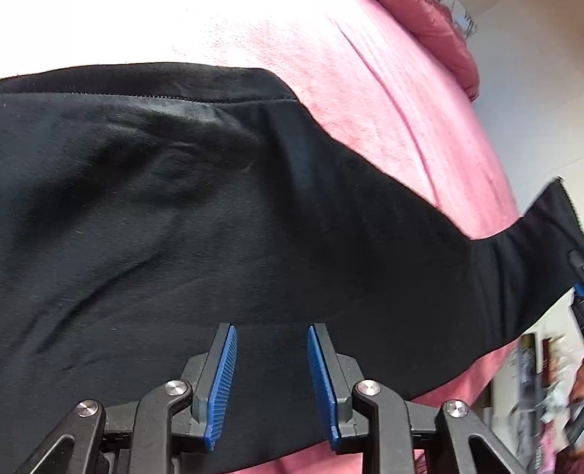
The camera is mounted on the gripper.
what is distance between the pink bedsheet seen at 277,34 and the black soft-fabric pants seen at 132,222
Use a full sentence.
Measured point to point, the pink bedsheet seen at 277,34 and the black soft-fabric pants seen at 132,222 are 288 mm apart.
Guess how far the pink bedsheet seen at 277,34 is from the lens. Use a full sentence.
The estimated depth of the pink bedsheet seen at 277,34 from the camera is 294 mm.
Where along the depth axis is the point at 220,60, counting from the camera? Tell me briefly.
The scene depth at the point at 220,60 is 223 mm.
